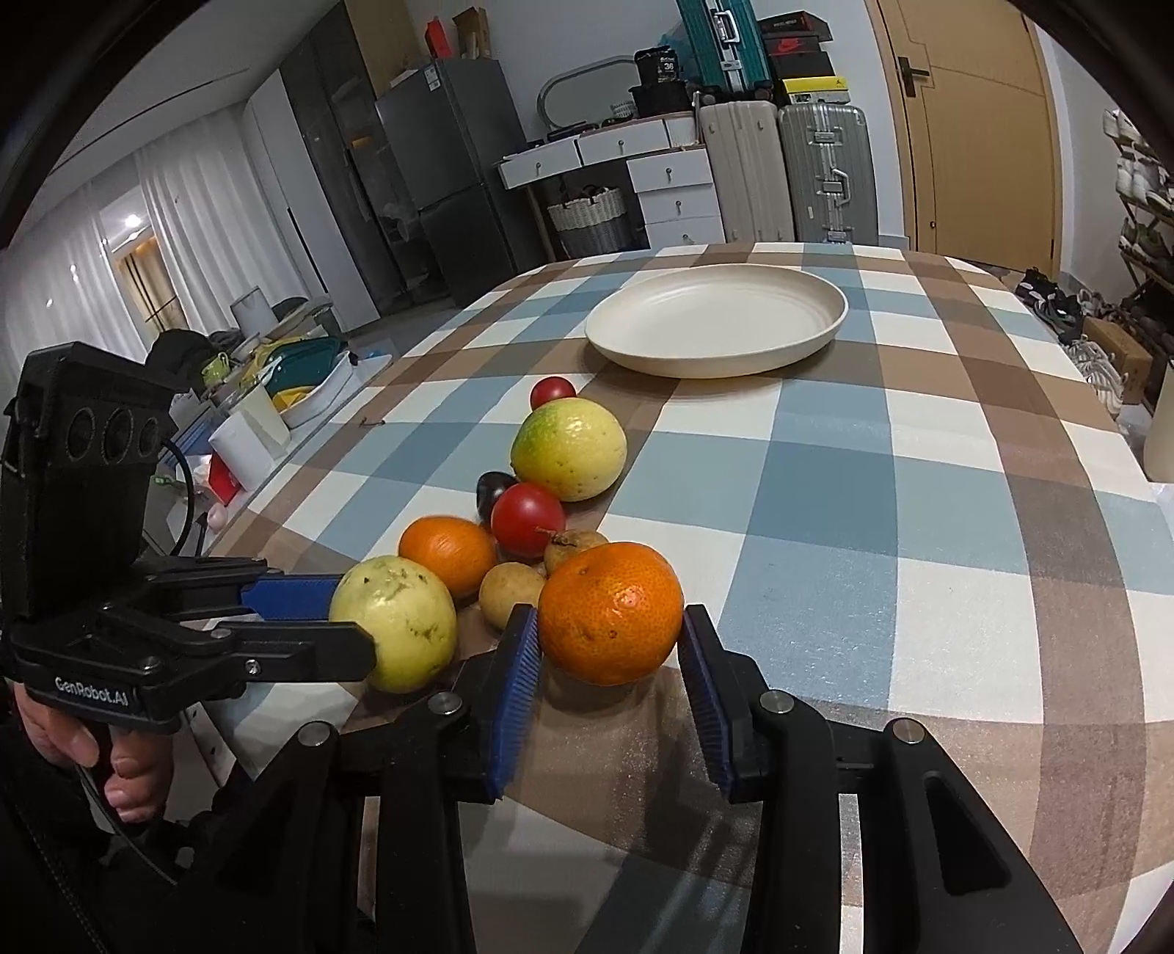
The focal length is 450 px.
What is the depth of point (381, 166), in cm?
182.0
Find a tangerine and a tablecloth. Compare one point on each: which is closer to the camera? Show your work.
Tangerine: at (611, 613), depth: about 10.5 cm
Tablecloth: at (881, 514), depth: about 16.8 cm
Comparison: 10.5 < 16.8
Answer: tangerine
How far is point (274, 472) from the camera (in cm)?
62.0
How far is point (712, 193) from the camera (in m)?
1.47
